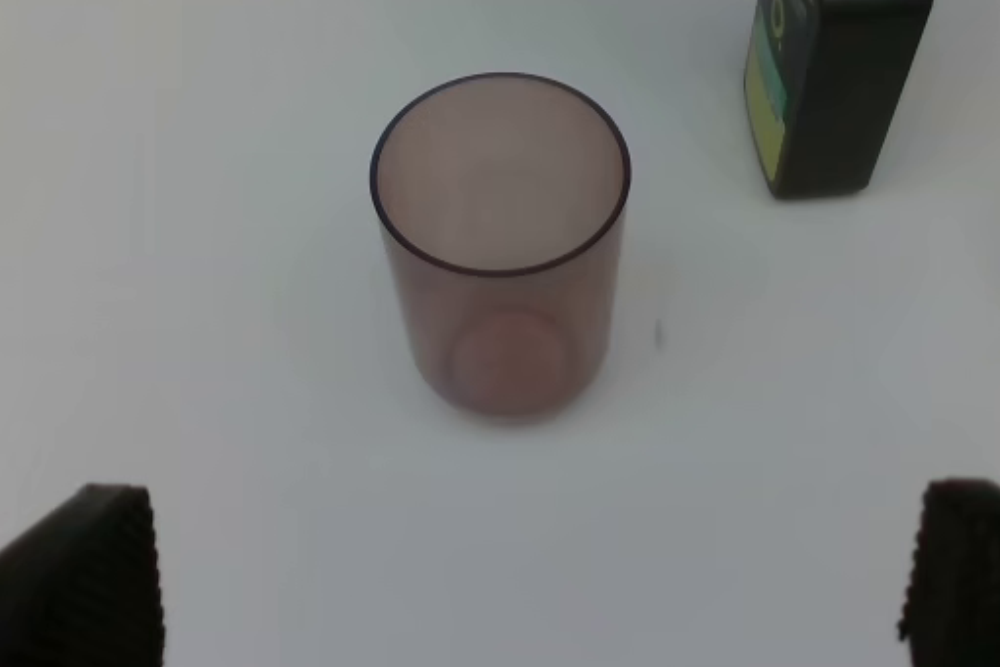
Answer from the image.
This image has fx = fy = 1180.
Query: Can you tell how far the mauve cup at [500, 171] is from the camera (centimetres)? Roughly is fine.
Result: 36 centimetres
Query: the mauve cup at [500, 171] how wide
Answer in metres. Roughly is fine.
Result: 0.06 metres
